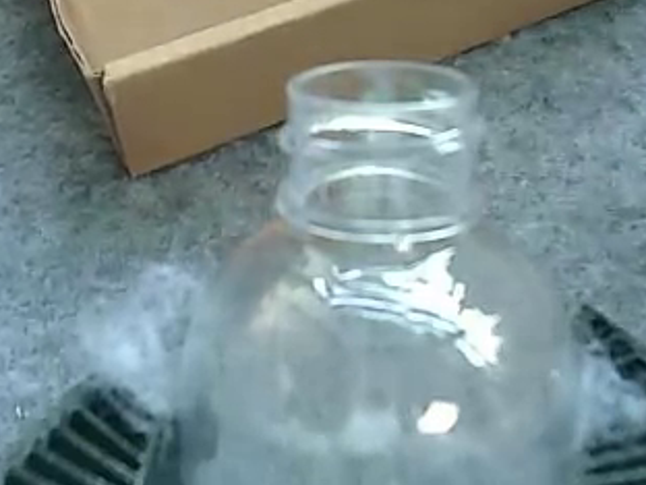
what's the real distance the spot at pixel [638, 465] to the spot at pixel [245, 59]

roughly 124 millimeters

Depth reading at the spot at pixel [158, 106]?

roughly 199 millimeters

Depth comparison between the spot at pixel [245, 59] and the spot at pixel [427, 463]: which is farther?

the spot at pixel [245, 59]

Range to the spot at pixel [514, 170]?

roughly 227 millimeters

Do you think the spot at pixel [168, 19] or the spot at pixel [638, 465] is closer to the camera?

the spot at pixel [638, 465]

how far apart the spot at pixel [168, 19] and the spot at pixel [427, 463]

roughly 170 millimeters

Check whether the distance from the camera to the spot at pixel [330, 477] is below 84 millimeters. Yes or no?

no

